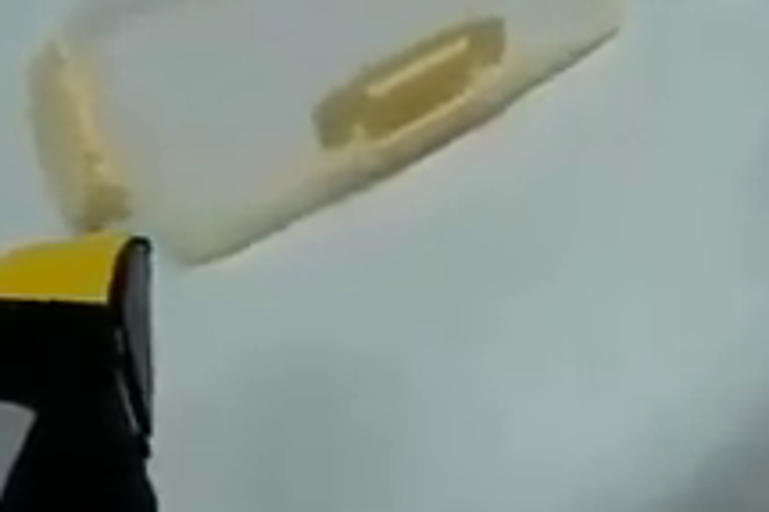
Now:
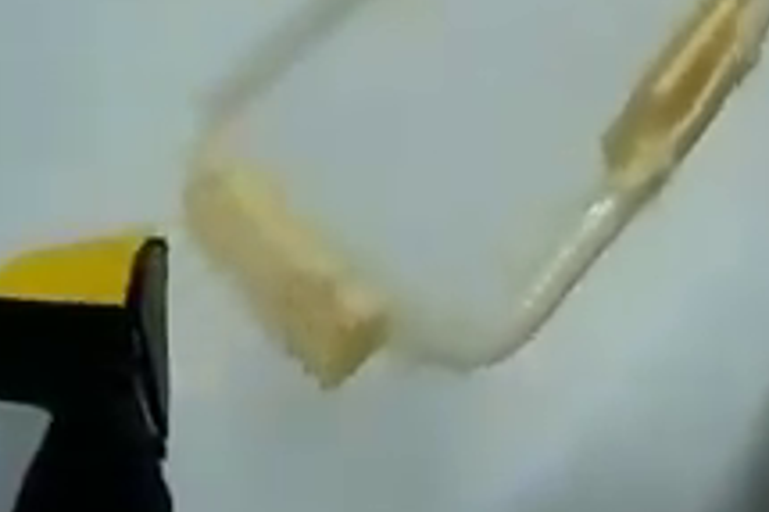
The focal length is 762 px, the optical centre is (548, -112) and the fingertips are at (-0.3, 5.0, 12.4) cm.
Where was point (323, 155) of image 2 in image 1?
[141, 75]
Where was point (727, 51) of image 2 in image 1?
[462, 92]
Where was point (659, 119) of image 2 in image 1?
[377, 119]
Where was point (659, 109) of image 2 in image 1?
[375, 109]
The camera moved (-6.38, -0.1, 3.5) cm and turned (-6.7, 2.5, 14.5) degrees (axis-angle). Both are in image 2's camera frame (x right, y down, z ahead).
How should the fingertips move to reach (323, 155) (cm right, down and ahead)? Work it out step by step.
Match in image 1: (141, 75)
Lens distortion: too large to triangulate
Depth by eye: about 17.9 cm
Right of the camera: about -5.7 cm
Down from the camera: about 6.8 cm
Offset = (right, down, depth) - fingertips = (-5.7, 6.8, 17.9) - (-0.3, 5.0, 12.4) = (-5.4, 1.8, 5.5) cm
Between the fingers? no
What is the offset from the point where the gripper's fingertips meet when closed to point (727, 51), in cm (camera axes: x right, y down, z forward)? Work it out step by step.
Match in image 1: (462, 92)
Lens distortion: small
Without the rotation = (462, 92) rotated by (6.7, -2.5, -14.5) degrees = (473, 19)
Disparity in x = 473 - 727 = -254 px
Pixels from centre = 473 - 548 = -75 px
Depth = (focal length * move right - pixels from centre * move ahead) / disparity = (762 * (-6.38) - (-75) * 3.5) / (-254) = (-4861.56 - (-262.5)) / (-254) = -4599.06 / (-254) = 18.1 cm
Right of the camera: about 4.4 cm
Down from the camera: about 4.0 cm
Offset = (right, down, depth) - fingertips = (4.4, 4.0, 18.1) - (-0.3, 5.0, 12.4) = (4.7, -1.0, 5.7) cm
Between the fingers? no
